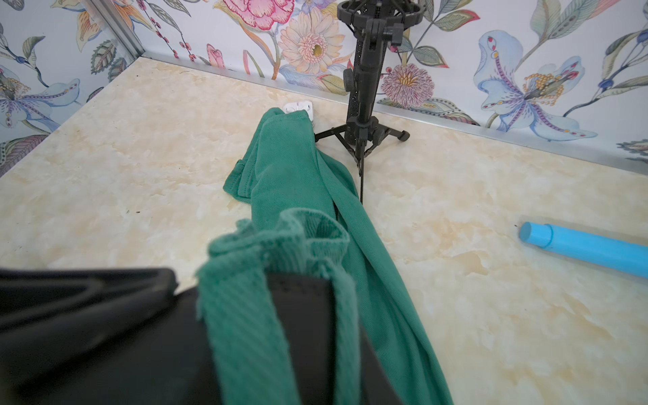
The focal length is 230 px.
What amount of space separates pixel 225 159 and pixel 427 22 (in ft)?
1.231

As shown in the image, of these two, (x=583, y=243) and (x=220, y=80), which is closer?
(x=583, y=243)

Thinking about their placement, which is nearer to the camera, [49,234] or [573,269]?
[573,269]

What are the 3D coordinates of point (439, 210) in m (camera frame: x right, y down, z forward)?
(0.179, 0.022, 0.329)

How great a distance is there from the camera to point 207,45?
52.9cm

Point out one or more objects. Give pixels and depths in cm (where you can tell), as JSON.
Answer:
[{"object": "microphone stand", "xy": [365, 88], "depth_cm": 25.0}, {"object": "blue tube", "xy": [589, 248]}]

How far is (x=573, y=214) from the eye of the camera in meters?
0.310

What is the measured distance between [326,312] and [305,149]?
286 mm

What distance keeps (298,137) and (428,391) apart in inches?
12.57

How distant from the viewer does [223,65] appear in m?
0.559

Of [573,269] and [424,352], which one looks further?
[573,269]

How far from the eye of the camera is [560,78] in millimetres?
315

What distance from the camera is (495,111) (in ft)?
1.263

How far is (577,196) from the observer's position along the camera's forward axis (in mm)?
321

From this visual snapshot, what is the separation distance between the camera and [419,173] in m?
0.360

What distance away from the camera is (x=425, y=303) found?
10.87 inches

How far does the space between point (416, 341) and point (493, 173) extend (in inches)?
10.36

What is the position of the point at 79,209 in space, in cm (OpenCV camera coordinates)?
(-40.2, 2.5, 38.3)
